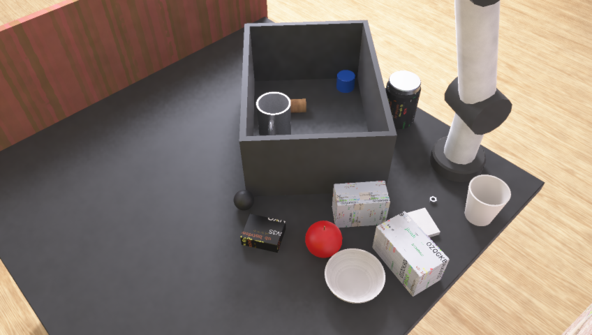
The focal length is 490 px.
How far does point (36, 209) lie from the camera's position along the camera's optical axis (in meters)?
1.044

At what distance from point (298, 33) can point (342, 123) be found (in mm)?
245

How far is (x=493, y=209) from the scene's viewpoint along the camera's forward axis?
37.20 inches

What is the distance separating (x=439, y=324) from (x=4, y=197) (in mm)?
1272

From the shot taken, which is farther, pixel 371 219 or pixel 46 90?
pixel 46 90

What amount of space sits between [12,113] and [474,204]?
1027 millimetres

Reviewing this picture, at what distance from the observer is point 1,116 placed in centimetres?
111.1

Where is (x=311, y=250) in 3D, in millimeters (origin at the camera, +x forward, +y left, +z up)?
(934, -28, -158)

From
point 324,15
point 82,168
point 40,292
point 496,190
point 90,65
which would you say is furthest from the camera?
point 324,15

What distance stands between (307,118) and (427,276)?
509mm

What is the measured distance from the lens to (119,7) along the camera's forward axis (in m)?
1.169

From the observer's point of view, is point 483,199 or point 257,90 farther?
point 257,90

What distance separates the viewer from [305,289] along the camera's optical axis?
0.916 metres

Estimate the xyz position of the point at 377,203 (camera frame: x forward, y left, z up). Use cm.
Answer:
(95.3, -15.7, -6.9)

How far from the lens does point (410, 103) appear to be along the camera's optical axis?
3.702 feet

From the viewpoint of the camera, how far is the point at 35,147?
1.163m

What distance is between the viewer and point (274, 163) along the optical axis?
985 millimetres
